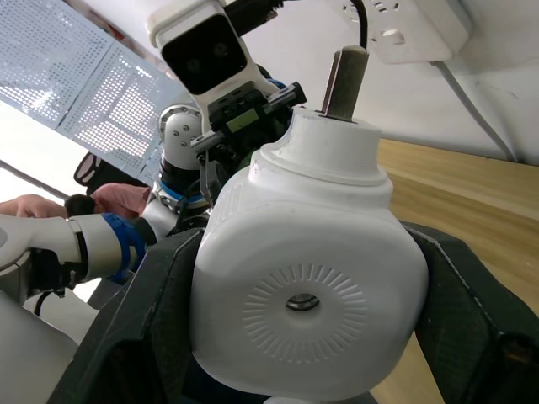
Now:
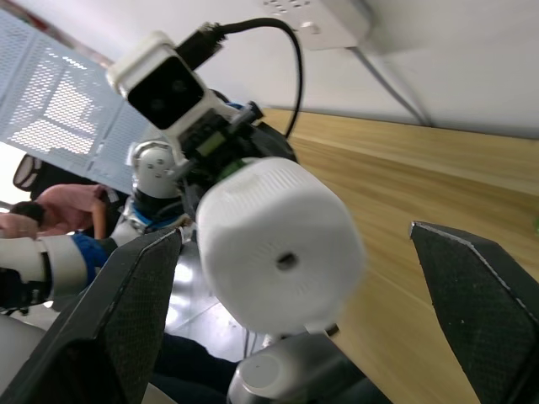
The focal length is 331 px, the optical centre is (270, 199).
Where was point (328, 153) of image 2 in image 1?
hidden
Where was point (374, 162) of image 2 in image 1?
[444, 196]
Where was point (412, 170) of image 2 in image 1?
[493, 211]
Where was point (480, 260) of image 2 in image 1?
on the gripper
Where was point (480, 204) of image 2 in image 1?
out of view
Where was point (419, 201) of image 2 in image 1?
[501, 250]
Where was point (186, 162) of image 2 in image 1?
moved
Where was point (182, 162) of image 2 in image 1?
moved
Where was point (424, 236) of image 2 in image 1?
on the gripper
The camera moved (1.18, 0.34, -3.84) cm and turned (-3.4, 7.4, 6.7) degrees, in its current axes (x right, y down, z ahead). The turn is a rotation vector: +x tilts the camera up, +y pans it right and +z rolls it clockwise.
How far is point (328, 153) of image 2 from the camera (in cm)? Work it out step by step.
Match in image 1: hidden, so can't triangulate
Depth ~ 55.2 cm
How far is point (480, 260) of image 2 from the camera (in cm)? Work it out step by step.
Match in image 1: it moves with the camera, so can't triangulate
Depth ~ 7.0 cm
